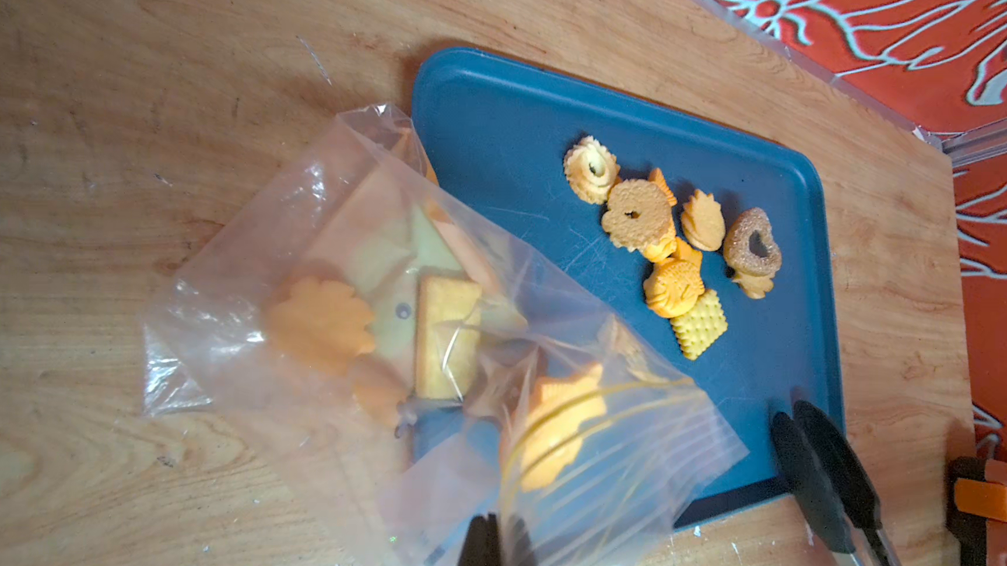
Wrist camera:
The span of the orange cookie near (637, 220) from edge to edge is forty-two millimetres.
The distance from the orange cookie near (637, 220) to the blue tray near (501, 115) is one hundred two millimetres.
